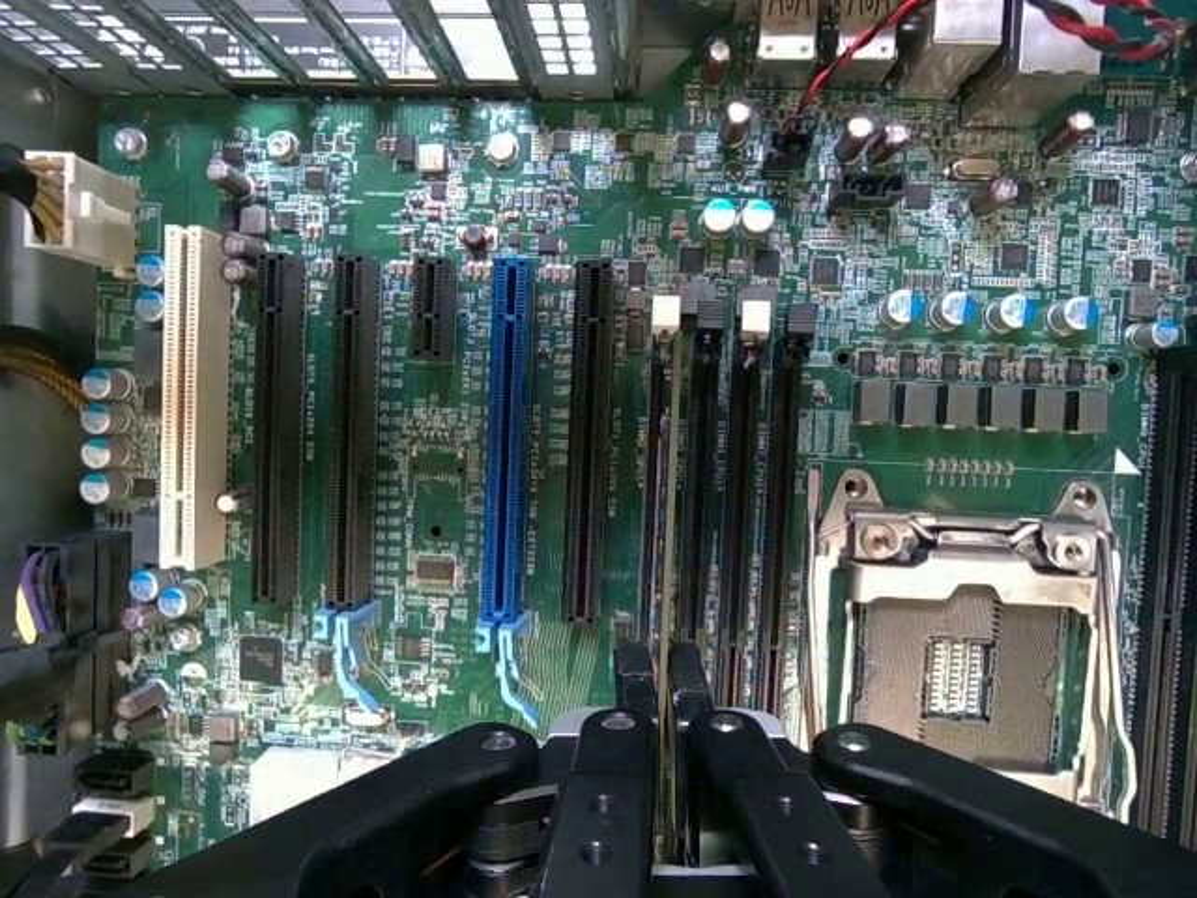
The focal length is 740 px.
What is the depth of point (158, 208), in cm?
19.4
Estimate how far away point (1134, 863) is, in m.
0.073
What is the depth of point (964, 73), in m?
0.166
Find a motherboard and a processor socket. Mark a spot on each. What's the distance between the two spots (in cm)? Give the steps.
Motherboard: pixel (410, 562), depth ≈ 19.4 cm
Processor socket: pixel (962, 648), depth ≈ 18.3 cm
Gap across the image ≈ 14.2 cm
Depth gap = 19.4 - 18.3 = 1.1 cm
Distance = sqrt(gap across the image^2 + depth gap^2) = sqrt(14.2^2 + 1.1^2) = 14.2 cm
